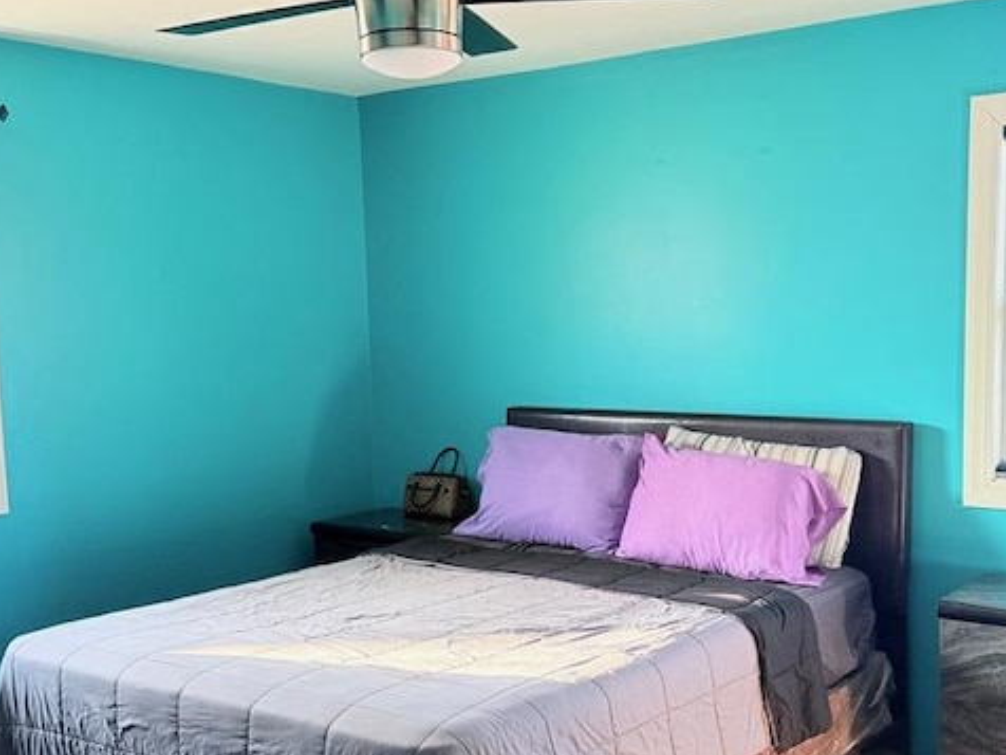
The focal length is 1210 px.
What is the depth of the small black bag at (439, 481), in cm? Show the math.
Opposite edges: (446, 446), (446, 524)
True span ~ 29.5 cm
Span in pixels = 524 - 446 = 78 px
Distance from the camera = focal length * true span / span in pixels = 1210 * 29.5 / 78 = 457.6 cm
